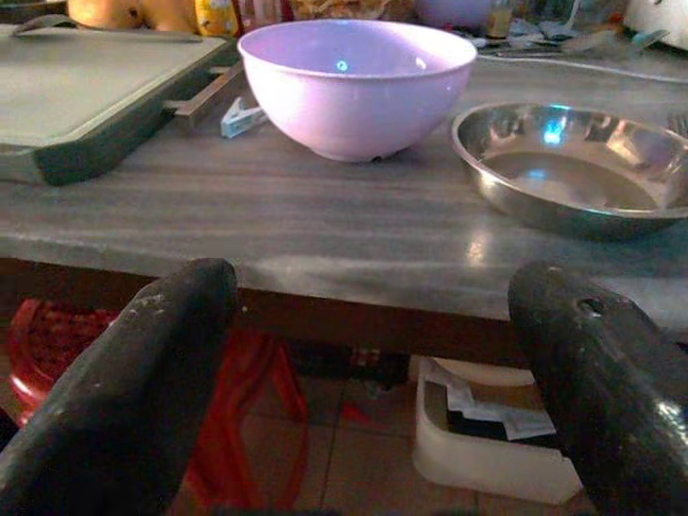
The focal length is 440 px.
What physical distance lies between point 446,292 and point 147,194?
173 mm

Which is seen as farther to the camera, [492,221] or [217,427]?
[217,427]

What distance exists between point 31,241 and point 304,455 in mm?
714

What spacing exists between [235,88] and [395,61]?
0.451 feet

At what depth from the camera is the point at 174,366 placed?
0.221ft

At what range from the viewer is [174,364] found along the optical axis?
2.65 inches

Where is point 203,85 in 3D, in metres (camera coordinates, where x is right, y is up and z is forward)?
(-0.123, 0.147, 0.376)

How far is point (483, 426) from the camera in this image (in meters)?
0.68

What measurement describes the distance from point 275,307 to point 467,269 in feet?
0.32

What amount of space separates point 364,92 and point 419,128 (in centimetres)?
4.6

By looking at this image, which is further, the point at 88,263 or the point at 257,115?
the point at 257,115

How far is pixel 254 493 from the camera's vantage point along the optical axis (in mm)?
647

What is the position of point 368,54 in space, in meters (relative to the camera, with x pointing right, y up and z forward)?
(0.016, 0.152, 0.328)

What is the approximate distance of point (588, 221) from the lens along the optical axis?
215 mm

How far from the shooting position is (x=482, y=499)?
825mm

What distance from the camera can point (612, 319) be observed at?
7.1cm

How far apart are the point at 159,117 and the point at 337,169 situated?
14.1 cm

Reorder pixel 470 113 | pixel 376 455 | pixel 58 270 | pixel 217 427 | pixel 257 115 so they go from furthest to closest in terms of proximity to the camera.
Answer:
pixel 376 455 > pixel 217 427 > pixel 257 115 > pixel 470 113 > pixel 58 270

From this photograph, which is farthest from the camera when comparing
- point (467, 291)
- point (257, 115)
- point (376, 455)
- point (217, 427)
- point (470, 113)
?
point (376, 455)

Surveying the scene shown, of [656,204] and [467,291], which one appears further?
[656,204]

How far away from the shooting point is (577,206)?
0.21 metres

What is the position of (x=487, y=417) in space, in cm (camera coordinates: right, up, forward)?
(21.7, -25.0, 67.7)

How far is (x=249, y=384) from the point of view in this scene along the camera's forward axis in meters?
0.57
